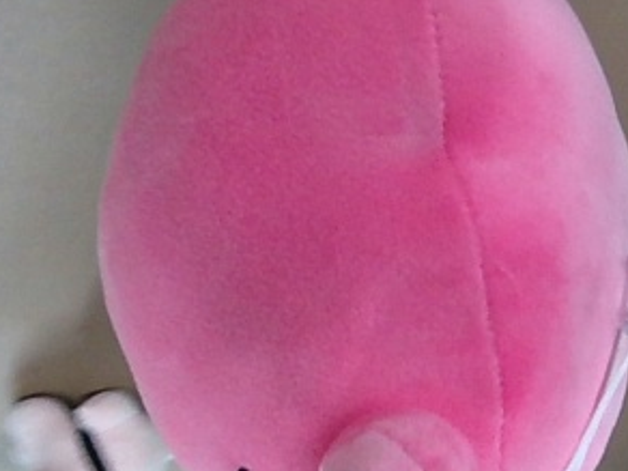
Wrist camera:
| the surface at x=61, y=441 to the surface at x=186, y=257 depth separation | 47.8 centimetres. |
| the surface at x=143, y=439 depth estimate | 66.6 centimetres. |
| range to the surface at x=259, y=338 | 16.1 centimetres. |
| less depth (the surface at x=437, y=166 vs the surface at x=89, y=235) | The surface at x=437, y=166. |
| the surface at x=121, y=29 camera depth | 42.4 centimetres. |
